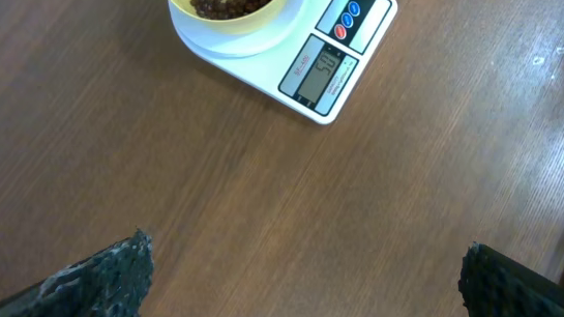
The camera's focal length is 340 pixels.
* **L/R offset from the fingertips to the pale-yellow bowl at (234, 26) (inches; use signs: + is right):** -3
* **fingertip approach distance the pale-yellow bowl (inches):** 9
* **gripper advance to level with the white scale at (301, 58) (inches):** 10
